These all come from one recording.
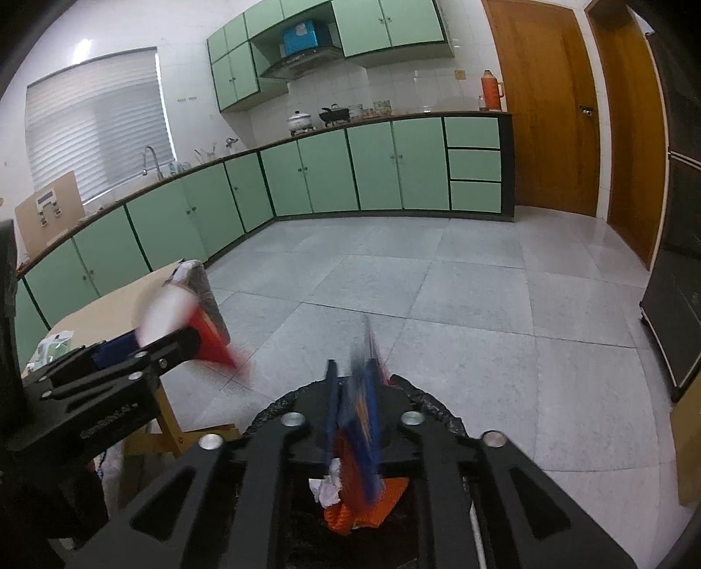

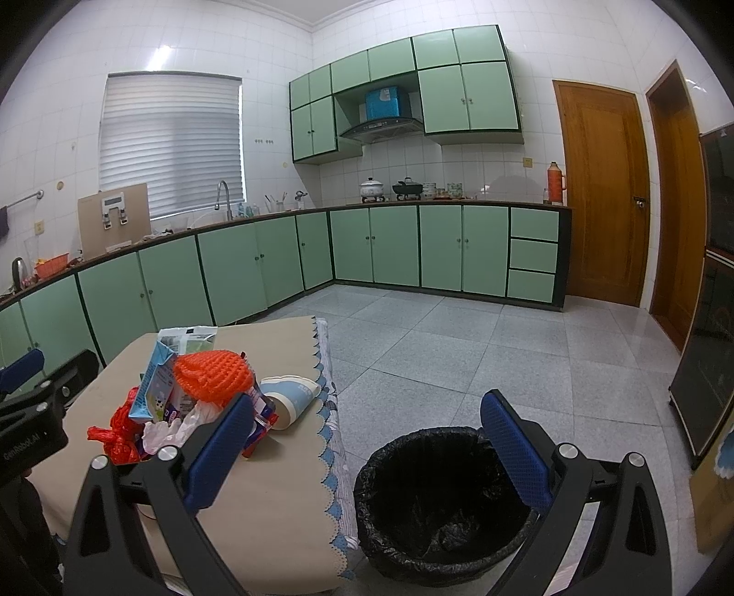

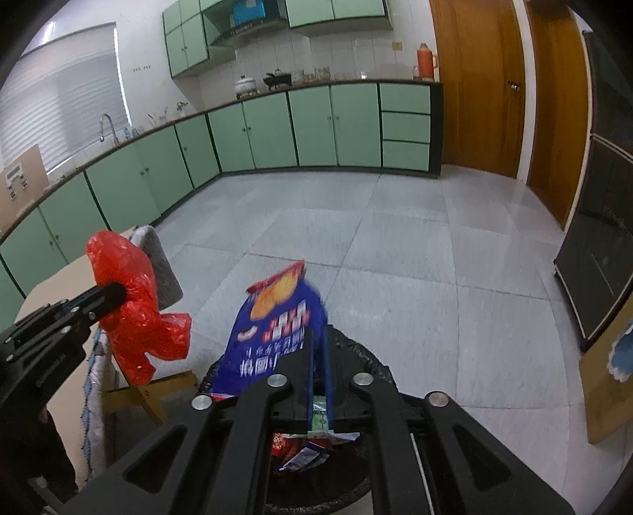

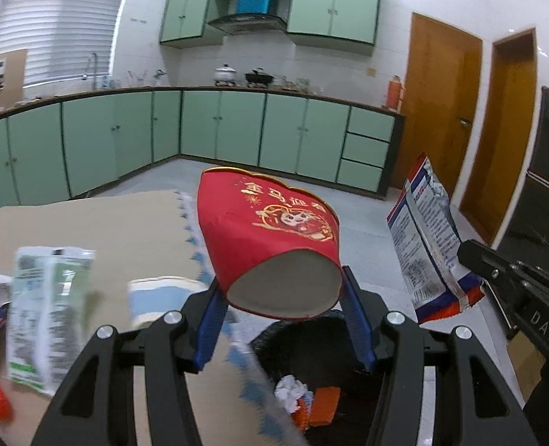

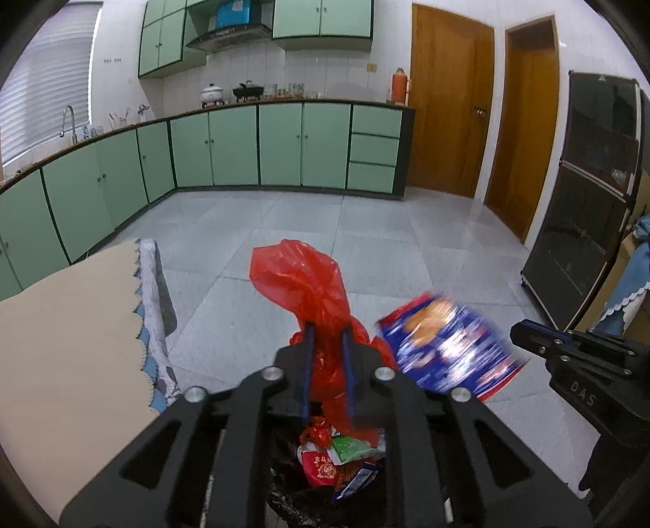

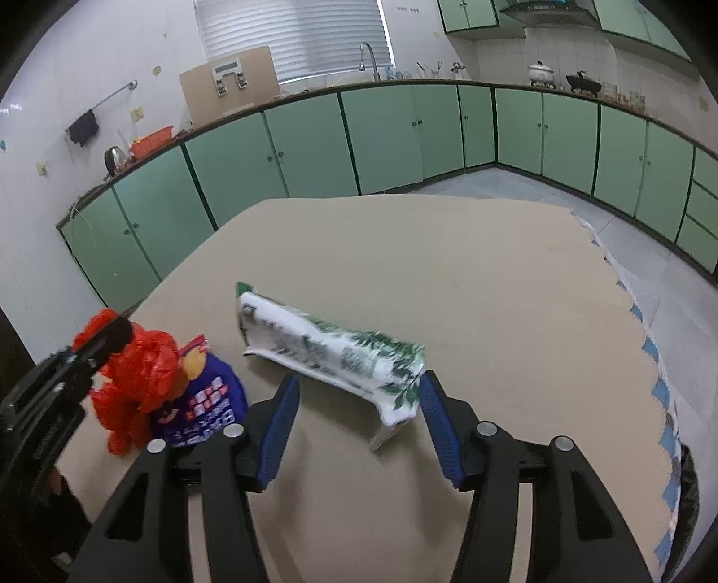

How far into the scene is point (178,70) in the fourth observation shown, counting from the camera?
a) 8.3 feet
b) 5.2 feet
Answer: a)
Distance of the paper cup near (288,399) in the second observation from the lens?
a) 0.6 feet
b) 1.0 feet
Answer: b)
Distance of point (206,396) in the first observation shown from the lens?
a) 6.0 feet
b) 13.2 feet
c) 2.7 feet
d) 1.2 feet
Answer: c)
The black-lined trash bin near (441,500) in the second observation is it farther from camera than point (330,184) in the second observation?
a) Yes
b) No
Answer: b)
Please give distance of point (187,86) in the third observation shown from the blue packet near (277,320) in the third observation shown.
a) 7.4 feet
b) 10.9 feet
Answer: b)
